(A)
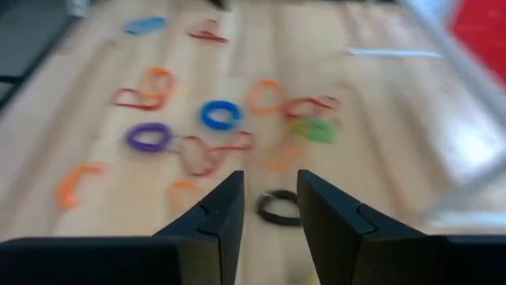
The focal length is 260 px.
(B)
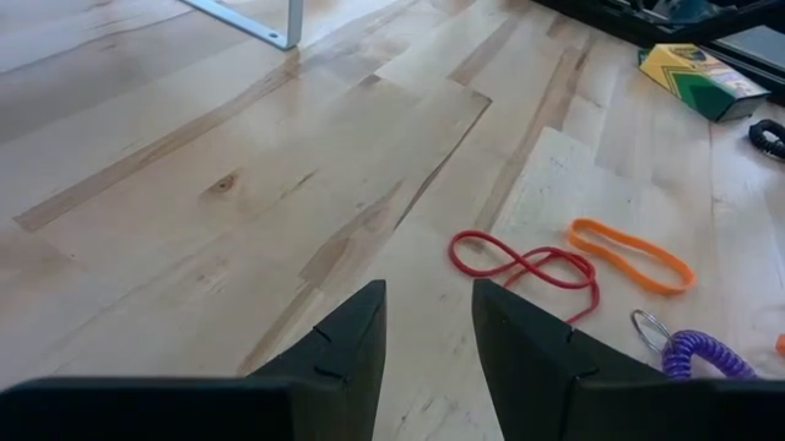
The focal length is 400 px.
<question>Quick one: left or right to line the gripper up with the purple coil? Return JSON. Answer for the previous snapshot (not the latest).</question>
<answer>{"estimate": "left"}</answer>
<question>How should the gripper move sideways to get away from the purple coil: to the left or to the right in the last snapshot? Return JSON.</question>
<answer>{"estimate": "left"}</answer>
